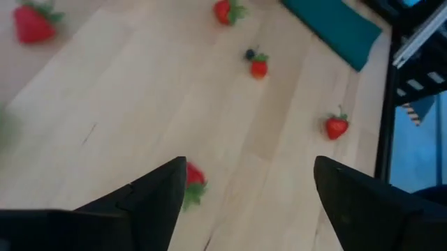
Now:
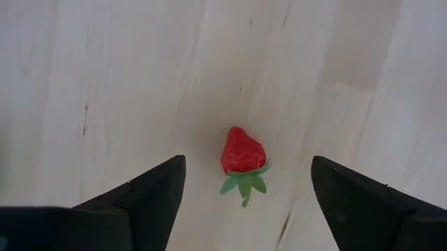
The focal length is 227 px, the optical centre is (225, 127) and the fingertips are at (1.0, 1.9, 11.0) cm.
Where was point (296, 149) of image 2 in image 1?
[221, 192]
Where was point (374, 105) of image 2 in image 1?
[270, 171]
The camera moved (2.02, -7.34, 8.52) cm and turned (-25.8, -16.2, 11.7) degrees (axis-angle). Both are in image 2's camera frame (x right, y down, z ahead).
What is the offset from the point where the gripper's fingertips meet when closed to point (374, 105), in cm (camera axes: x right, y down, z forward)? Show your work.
In image 1: (270, 171)
Lens distortion: small
Corrected for the turn = (270, 171) rotated by (25.8, 16.2, -11.7) degrees = (344, 47)
Parallax in y = 47 - 105 = -58 px
Pixels from centre = 47 - 127 = -80 px
Depth = (focal length * move down - pixels from centre * move ahead) / parallax = (227 * (-7.34) - (-80) * 8.52) / (-58) = (-1666.18 - (-681.6)) / (-58) = -984.58 / (-58) = 17.0 cm
Right of the camera ~ 11.3 cm
Down from the camera ~ -1.7 cm
From the fingertips = (right, down, depth) - fingertips = (11.3, -1.7, 17.0) - (1.0, 1.9, 11.0) = (10.3, -3.6, 6.0) cm
If I closed now, would that point be between the fingertips? no
